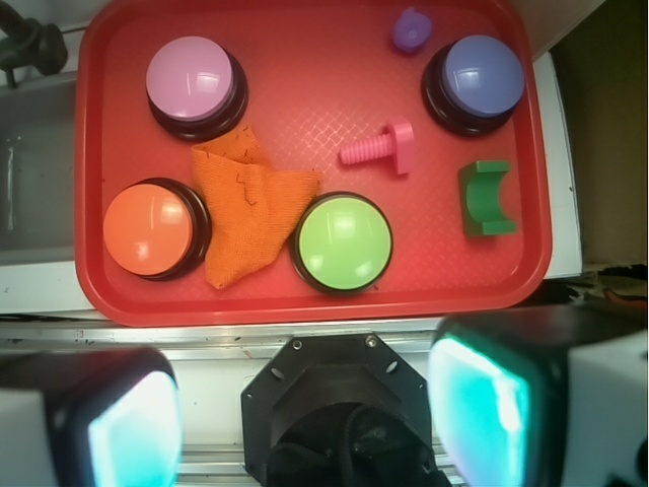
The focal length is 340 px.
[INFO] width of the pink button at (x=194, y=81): 64 millimetres
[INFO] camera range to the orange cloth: 243 millimetres
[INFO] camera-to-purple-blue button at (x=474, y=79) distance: 255 millimetres
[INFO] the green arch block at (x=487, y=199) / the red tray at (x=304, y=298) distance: 172 millimetres
